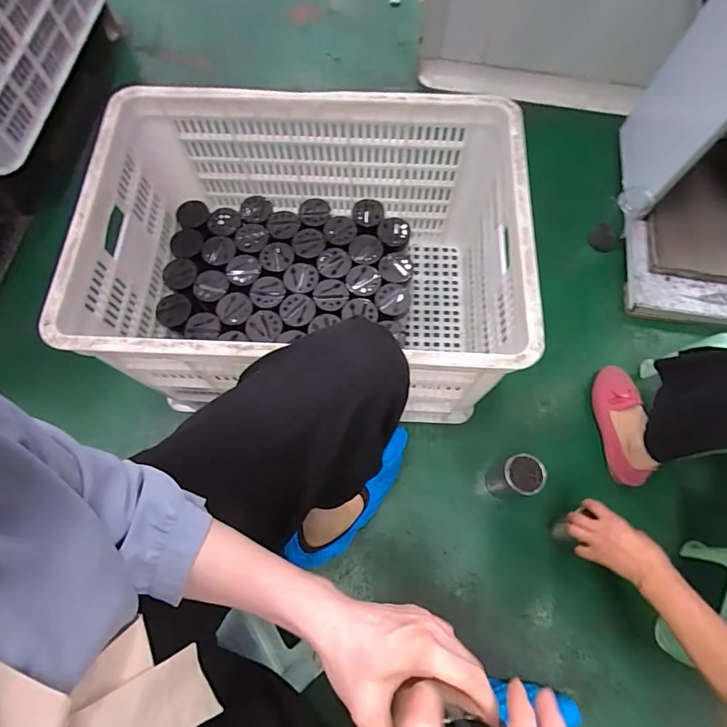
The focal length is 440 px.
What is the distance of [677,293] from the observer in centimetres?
86.5

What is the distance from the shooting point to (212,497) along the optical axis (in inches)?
16.81

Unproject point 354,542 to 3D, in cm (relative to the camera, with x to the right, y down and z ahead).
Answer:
(-1.5, 31.0, 76.0)

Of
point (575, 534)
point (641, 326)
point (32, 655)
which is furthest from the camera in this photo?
point (641, 326)

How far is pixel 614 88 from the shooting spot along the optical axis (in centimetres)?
96.3

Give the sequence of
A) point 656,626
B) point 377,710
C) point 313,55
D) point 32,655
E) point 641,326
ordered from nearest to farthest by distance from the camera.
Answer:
point 32,655, point 377,710, point 656,626, point 641,326, point 313,55

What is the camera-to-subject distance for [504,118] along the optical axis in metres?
0.626

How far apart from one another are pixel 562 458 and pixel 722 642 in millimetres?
392

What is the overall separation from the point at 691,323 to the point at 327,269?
72.5 centimetres

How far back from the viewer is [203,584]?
379mm

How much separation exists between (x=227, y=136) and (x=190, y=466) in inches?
20.61

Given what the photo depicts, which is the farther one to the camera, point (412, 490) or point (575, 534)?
point (412, 490)

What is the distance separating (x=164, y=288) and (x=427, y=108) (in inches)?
19.94

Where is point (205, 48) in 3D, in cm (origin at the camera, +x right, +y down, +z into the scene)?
(-44.1, -87.8, 122.4)

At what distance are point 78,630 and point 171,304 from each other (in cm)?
55.3

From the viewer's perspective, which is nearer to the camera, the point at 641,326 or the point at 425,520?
the point at 425,520

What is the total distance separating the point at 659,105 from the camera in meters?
0.961

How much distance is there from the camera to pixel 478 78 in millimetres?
964

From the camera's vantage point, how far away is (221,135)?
2.233 ft

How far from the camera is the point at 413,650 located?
33.4cm

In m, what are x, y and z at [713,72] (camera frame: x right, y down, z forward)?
(0.700, -0.582, 0.875)

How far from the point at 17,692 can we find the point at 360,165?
73.6cm

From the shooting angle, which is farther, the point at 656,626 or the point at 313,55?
the point at 313,55
